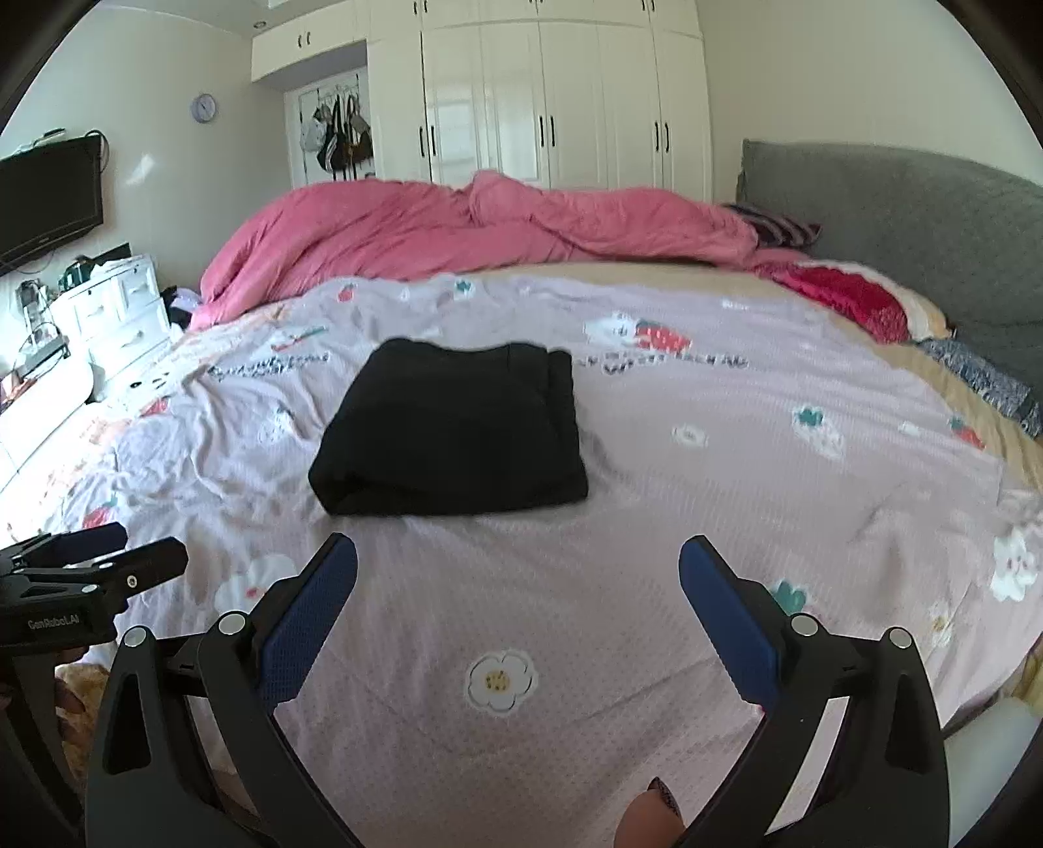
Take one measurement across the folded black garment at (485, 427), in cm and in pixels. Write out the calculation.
True size ≈ 19.1 cm
Edges: (326, 427), (578, 427)
Apparent size = 578 - 326 = 252 px
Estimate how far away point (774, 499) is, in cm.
25.6
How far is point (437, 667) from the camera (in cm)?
17.5
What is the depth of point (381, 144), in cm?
212.1
